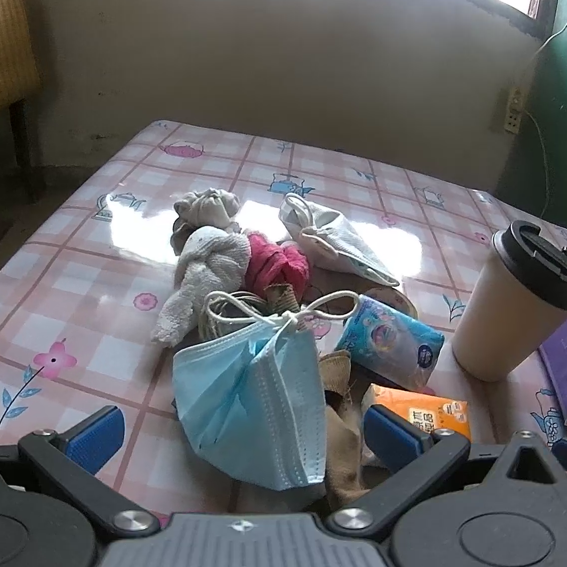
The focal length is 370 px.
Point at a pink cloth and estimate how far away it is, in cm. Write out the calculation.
Pixel: (272, 265)
Opposite edges: (248, 264), (309, 269)
Span in the image = sqrt((309 - 248)^2 + (269 - 264)^2) = 61 px
True span: about 4.7 cm
Depth = focal length * true span / span in the image = 370 * 4.7 / 61 = 28.5 cm
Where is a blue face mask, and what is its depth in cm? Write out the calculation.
Pixel: (247, 389)
Opposite edges: (240, 480), (262, 316)
Span in the image = sqrt((262 - 240)^2 + (480 - 316)^2) = 165 px
True span: about 8.3 cm
Depth = focal length * true span / span in the image = 370 * 8.3 / 165 = 18.6 cm
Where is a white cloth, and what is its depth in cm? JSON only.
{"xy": [214, 258], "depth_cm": 27.1}
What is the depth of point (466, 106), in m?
0.901
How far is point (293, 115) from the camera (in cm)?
101.7
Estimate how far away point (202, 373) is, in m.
0.188
